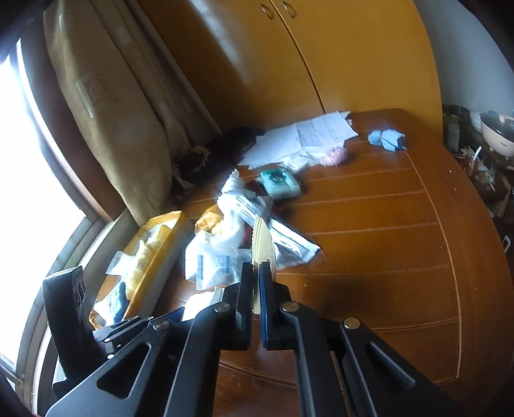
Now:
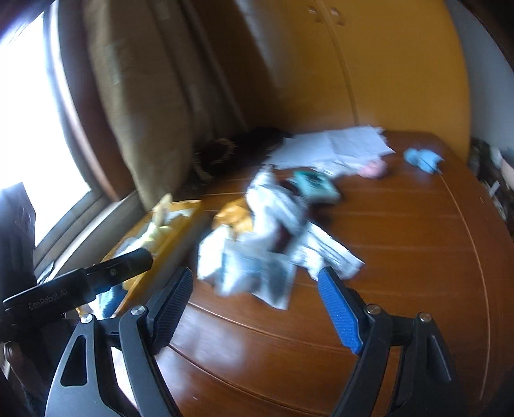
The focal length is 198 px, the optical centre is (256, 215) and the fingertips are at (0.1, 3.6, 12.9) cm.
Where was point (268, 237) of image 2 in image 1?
[235, 236]
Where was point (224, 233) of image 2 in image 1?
[202, 237]
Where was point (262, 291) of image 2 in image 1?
[234, 282]
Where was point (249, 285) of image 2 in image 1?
[223, 278]
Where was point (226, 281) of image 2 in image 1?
[204, 278]
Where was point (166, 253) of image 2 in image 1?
[157, 263]
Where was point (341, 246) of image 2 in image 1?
[299, 236]
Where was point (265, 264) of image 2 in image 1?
[234, 259]
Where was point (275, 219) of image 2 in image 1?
[240, 220]
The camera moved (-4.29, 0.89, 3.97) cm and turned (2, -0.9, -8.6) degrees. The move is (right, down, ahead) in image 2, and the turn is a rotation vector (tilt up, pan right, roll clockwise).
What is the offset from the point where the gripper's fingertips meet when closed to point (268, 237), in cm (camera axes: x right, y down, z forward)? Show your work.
Match in image 1: (235, 236)
Lens distortion: small
Without the rotation = (235, 236) rotated by (-2, 0.9, 8.6) degrees = (235, 240)
Parallax in x = 235 - 268 = -33 px
Pixels from centre = 235 - 256 = -21 px
Depth = (focal length * move right - pixels from centre * move ahead) / parallax = (198 * (-4.29) - (-21) * 3.97) / (-33) = (-849.42 - (-83.37)) / (-33) = -766.05 / (-33) = 23.2 cm
Right of the camera = (x - centre x) * depth / focal length = (268 - 256) * 23.2 / 198 = 1.4 cm
Down from the camera = (y - centre y) * depth / focal length = (237 - 215) * 23.2 / 198 = 2.6 cm
Offset = (right, down, depth) - fingertips = (1.4, 2.6, 23.2) - (0.1, 3.6, 12.9) = (1.3, -1.0, 10.3) cm
Between the fingers? no
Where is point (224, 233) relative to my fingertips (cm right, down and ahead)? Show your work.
Match in image 1: (202, 237)
Lens distortion: too large to triangulate
Depth ≈ 26.2 cm
Right of the camera = (x - centre x) * depth / focal length = (224 - 256) * 26.2 / 198 = -4.2 cm
Down from the camera = (y - centre y) * depth / focal length = (233 - 215) * 26.2 / 198 = 2.4 cm
Offset = (right, down, depth) - fingertips = (-4.2, 2.4, 26.2) - (0.1, 3.6, 12.9) = (-4.3, -1.2, 13.3) cm
Between the fingers? no
